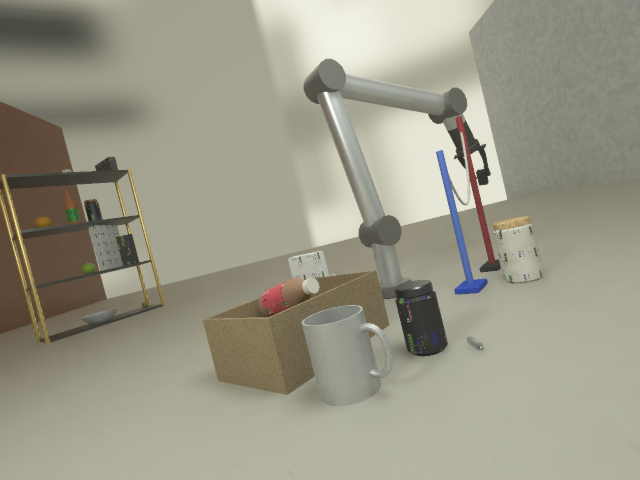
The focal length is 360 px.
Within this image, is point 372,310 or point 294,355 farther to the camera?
point 372,310

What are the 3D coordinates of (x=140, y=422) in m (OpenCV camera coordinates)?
(-0.288, 0.293, 0.586)

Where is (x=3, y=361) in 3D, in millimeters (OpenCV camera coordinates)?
(-1406, 540, 1620)

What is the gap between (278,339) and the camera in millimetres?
557

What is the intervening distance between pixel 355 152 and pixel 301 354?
602 mm

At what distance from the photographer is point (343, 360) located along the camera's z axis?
18.66 inches

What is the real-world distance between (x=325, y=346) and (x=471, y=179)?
2.596ft

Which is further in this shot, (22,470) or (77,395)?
(77,395)

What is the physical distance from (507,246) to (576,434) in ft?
1.89

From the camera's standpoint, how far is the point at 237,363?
2.073ft

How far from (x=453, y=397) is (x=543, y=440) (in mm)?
114

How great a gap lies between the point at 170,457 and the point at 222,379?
0.22 metres

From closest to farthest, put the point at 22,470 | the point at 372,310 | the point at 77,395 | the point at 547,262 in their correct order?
the point at 22,470 < the point at 372,310 < the point at 77,395 < the point at 547,262

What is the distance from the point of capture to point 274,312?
2.423ft

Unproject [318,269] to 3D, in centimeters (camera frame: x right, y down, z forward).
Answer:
(-0.4, 7.4, 91.5)

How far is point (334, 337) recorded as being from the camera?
473 mm

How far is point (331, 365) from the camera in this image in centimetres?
47.7

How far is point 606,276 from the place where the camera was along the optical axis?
29.15 inches

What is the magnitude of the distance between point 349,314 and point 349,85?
0.70 m

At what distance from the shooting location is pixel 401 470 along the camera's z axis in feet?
1.09

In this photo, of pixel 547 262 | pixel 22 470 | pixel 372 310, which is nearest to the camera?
pixel 22 470

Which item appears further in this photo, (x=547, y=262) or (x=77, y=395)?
(x=547, y=262)

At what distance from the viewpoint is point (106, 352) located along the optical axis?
124.1 centimetres
